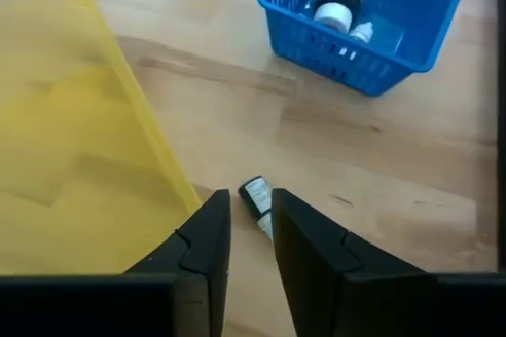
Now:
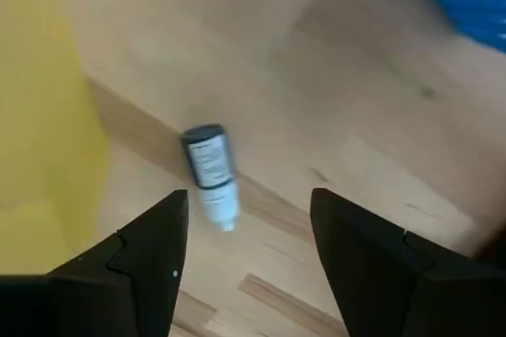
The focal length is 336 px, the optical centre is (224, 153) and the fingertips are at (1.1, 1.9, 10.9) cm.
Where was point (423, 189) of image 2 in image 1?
[419, 187]
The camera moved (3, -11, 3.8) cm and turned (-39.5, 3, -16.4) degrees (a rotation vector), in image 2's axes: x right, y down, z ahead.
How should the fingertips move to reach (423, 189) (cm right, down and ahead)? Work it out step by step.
In image 1: (419, 187)
Lens distortion: small
Corrected for the turn = (419, 187) rotated by (39.5, -3, 16.4) degrees = (435, 0)
Disparity in y = 0 - 189 = -189 px
Pixels from centre = 0 - 153 = -153 px
Depth = (focal length × move down - pixels from centre × move ahead) / disparity = (336 × (-11) - (-153) × 3.8) / (-189) = (-3696 - (-581.4)) / (-189) = -3114.6 / (-189) = 16.5 cm
Right of the camera = (x - centre x) × depth / focal length = (423 - 224) × 16.5 / 336 = 9.8 cm
Down from the camera = (y - centre y) × depth / focal length = (189 - 153) × 16.5 / 336 = 1.8 cm
Offset = (right, down, depth) - fingertips = (9.8, 1.8, 16.5) - (1.1, 1.9, 10.9) = (8.7, -0.1, 5.6) cm
Would closing now pinch that exact spot? no
